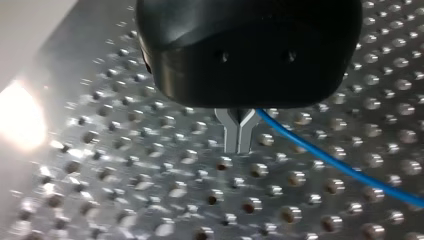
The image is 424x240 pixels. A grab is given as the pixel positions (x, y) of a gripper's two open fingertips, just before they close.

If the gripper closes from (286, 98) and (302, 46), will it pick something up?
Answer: No

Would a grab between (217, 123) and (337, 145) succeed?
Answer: Yes

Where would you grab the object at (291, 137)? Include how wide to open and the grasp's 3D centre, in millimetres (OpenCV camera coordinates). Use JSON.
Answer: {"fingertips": [[273, 158], [276, 114]], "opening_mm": 29, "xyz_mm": [34, 4, 172]}

